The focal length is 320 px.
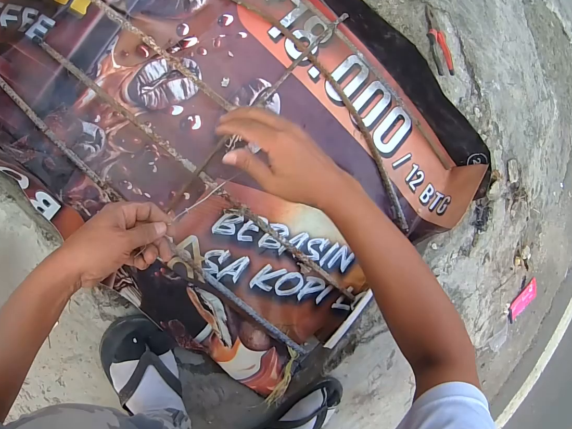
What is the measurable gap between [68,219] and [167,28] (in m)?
0.37

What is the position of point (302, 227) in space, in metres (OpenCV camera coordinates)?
(0.031, 0.024, 0.610)

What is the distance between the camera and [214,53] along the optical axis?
51.3 cm

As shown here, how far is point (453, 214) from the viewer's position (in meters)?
0.59

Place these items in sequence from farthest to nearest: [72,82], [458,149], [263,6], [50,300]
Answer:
[458,149] > [263,6] > [72,82] > [50,300]

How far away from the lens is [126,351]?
0.39 m

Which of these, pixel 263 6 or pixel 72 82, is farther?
pixel 263 6

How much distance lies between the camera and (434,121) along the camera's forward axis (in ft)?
2.02

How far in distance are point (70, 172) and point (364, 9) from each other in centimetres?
59.6

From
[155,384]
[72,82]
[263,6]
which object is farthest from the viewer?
[263,6]

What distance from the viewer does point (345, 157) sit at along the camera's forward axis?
624 millimetres

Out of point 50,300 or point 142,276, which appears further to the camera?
point 142,276

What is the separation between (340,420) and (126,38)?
2.910ft

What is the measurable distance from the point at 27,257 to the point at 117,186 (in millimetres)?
195

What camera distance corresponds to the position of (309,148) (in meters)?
0.34

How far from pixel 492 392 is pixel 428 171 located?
2.839 feet

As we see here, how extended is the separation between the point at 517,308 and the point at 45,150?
1.31m

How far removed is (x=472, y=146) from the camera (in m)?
0.60

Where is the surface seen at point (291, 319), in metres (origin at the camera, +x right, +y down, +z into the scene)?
(0.014, 0.201, 0.600)

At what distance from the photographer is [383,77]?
0.60 meters

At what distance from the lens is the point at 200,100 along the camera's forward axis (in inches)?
21.13

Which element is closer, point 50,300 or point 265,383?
point 50,300

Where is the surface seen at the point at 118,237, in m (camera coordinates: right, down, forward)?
(-0.167, 0.024, 0.291)
